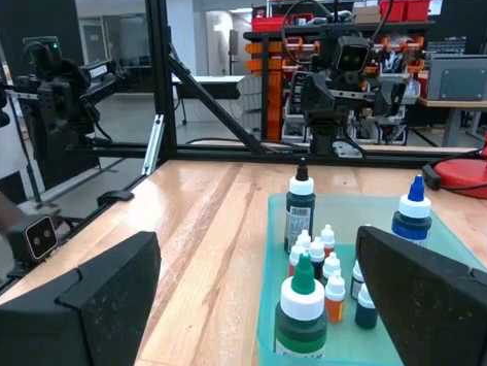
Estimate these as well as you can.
In the photo, the small bottle at (335, 289) is found to the right of the gripper.
The gap between the jaw tips and the tray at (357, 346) is about 9.2 inches.
